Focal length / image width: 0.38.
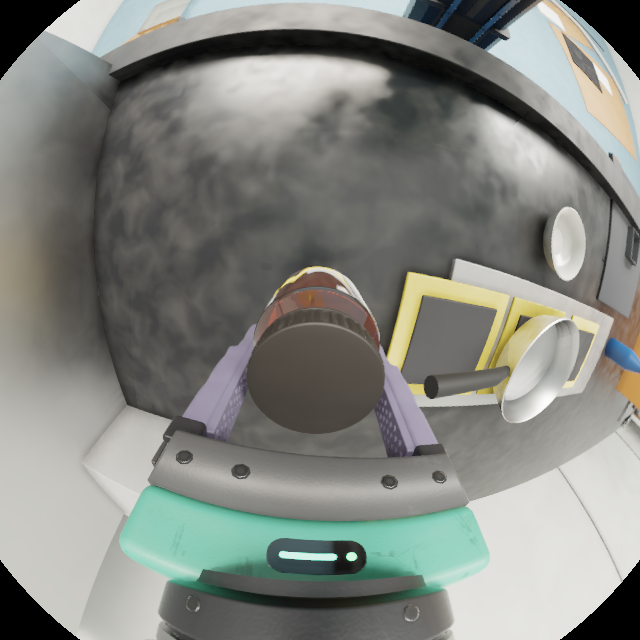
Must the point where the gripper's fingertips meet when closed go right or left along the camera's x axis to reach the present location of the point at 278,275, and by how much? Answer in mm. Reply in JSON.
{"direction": "left", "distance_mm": 39}

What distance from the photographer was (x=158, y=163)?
19.0 centimetres

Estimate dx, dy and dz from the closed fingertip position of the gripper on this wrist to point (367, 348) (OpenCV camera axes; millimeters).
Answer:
(22, -5, -79)

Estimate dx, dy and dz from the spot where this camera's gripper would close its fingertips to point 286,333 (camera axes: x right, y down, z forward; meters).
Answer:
(-0.008, -0.010, -0.081)

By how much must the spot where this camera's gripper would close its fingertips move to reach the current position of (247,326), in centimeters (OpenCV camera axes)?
(-7.8, -0.8, 9.5)

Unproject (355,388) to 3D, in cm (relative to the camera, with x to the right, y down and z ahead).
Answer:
(1.4, 2.8, 9.5)

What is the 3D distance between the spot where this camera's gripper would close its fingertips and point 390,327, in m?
0.127

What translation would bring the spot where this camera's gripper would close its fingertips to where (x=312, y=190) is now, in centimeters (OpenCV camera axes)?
(-0.3, -14.1, 4.3)

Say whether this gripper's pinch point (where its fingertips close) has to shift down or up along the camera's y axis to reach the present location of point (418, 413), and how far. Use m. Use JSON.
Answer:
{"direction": "down", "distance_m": 0.025}

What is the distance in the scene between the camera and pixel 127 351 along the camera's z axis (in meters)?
0.278

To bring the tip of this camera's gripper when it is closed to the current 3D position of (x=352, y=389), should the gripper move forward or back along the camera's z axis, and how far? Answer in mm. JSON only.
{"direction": "back", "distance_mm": 72}

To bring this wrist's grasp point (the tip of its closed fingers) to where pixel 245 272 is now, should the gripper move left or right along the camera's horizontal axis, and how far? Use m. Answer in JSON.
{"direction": "left", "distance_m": 0.074}

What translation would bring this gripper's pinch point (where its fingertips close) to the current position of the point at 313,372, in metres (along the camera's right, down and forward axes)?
(0.001, 0.005, -0.075)

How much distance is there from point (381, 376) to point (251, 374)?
52 millimetres

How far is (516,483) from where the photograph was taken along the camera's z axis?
47.2 cm

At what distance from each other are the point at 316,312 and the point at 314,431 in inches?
2.20

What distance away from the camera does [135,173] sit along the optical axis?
0.625 feet

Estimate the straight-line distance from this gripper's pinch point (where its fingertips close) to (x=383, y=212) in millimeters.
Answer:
148

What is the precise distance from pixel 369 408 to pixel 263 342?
54 mm

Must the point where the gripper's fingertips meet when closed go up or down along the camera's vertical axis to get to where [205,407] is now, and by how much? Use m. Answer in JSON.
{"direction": "down", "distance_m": 0.017}
